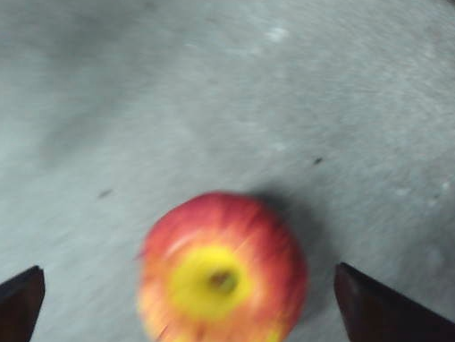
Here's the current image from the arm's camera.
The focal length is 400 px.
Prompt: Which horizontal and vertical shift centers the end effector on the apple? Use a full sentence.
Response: The gripper is lined up with the apple once it moves 0.012 m to the right and 0.021 m down.

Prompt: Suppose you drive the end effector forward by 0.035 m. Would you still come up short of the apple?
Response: No.

